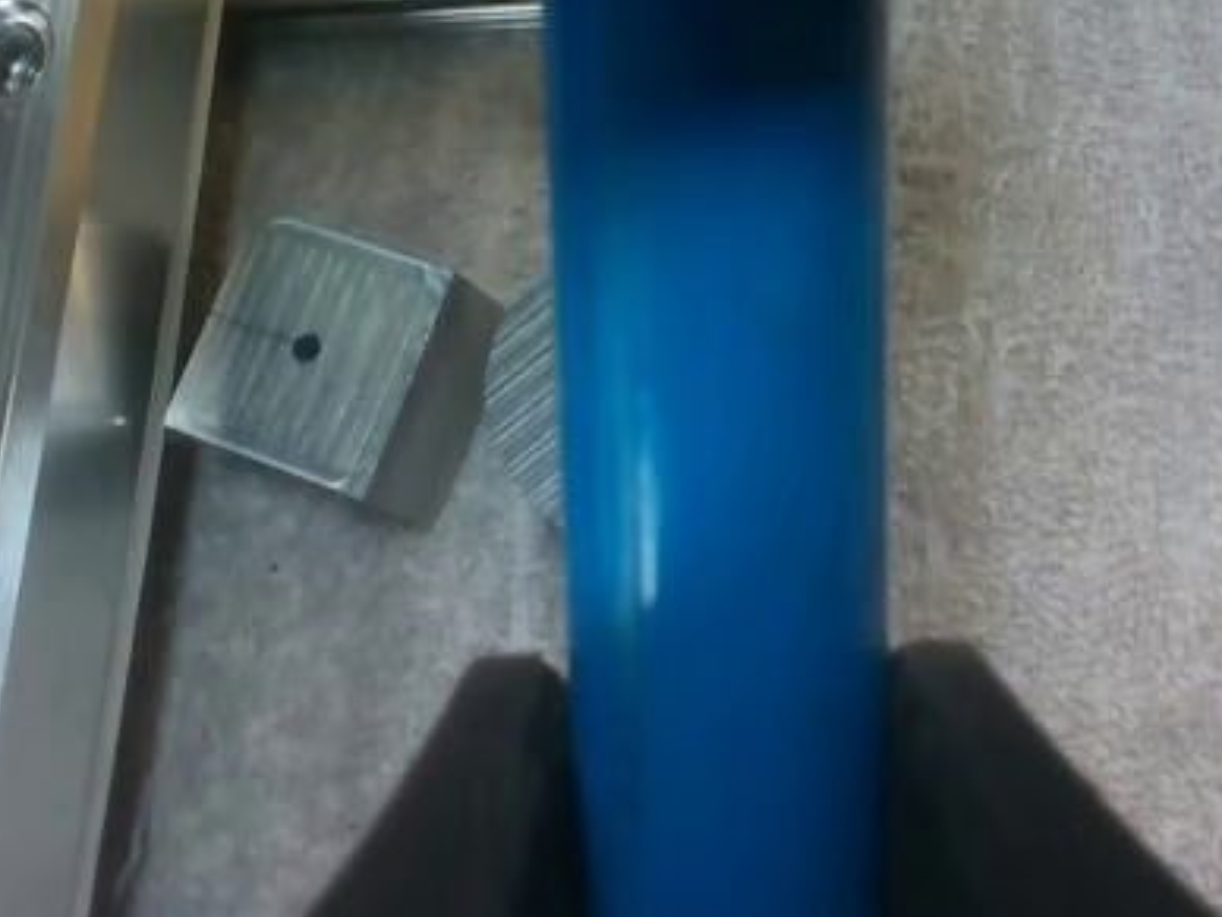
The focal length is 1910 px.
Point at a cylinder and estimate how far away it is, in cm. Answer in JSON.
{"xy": [725, 367], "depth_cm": 8.3}
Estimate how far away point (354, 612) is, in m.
0.325
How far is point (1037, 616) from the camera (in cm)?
28.9
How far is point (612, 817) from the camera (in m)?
0.089
